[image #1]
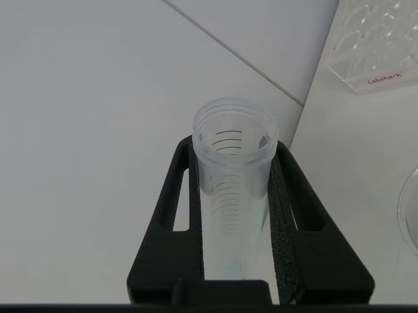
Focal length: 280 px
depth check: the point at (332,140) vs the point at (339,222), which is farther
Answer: point at (332,140)
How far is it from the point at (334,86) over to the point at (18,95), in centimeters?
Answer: 41.8
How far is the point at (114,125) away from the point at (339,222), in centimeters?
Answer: 28.7
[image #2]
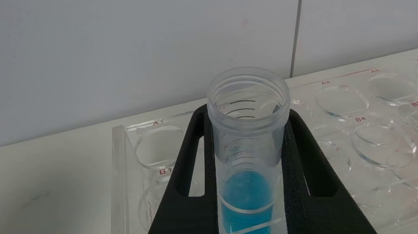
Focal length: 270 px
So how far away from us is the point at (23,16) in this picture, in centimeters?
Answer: 21.2
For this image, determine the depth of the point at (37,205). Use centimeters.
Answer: 24.3
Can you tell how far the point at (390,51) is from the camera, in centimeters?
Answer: 34.0
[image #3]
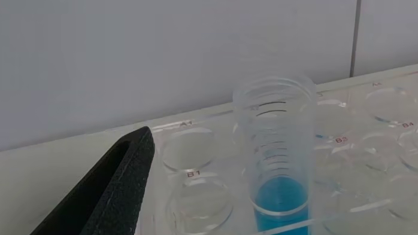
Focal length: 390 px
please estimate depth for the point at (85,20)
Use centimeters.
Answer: 28.9
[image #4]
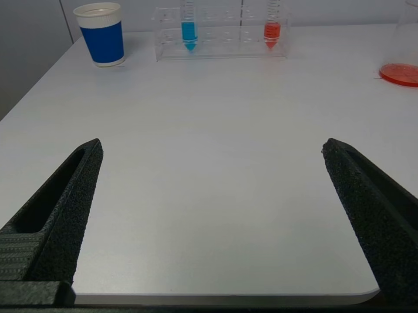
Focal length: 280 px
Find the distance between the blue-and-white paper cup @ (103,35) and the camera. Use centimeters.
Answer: 46.1
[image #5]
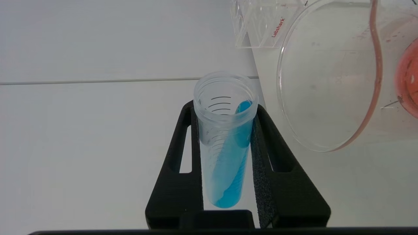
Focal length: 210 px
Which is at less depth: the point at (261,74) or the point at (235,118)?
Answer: point at (235,118)
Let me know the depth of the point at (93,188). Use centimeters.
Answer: 33.0
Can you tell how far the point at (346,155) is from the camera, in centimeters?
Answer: 24.6
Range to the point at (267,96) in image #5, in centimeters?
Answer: 42.7
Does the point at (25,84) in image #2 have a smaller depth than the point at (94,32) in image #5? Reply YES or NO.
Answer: YES.
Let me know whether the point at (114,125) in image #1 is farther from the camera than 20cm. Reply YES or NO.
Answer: YES.
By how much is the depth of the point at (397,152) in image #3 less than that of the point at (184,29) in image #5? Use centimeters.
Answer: 21.9
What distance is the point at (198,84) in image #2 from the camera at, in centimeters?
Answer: 29.6
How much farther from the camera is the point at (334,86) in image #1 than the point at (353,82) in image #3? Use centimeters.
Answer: 8.5
